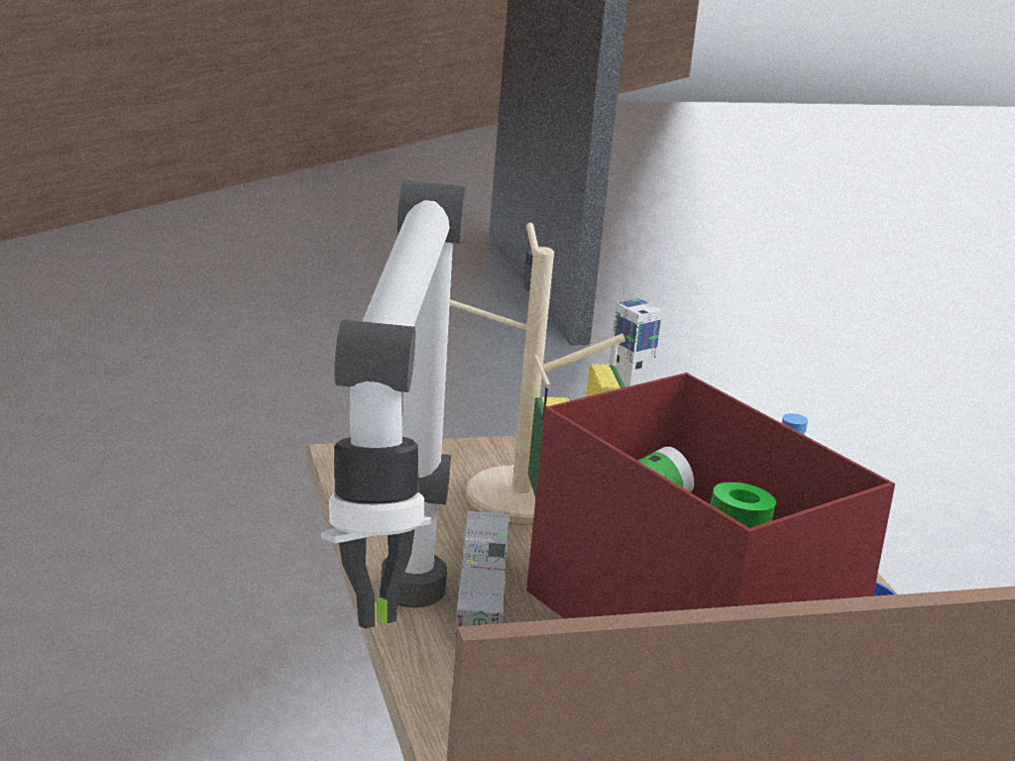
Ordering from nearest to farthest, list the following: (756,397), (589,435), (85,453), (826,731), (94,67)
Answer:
(826,731) → (589,435) → (85,453) → (756,397) → (94,67)

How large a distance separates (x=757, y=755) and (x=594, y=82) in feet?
8.870

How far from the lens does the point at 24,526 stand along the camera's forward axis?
310.0 cm

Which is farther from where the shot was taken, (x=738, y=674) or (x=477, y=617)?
(x=477, y=617)

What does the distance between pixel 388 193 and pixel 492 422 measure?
167.1 cm

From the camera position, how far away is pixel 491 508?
1930 millimetres

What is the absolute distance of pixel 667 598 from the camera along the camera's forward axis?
1.600 metres

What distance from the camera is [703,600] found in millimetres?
1558

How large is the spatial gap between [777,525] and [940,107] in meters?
5.737

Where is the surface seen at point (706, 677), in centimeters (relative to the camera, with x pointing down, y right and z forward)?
(24.1, 16.1, 133.9)

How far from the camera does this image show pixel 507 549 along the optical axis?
5.887 feet

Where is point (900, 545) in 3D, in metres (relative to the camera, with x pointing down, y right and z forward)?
(0.331, 0.789, 3.314)

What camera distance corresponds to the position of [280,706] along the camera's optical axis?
2.645 meters

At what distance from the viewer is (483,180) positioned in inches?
212.14

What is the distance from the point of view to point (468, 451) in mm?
2093

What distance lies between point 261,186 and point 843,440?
2190 millimetres

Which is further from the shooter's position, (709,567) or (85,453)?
(85,453)
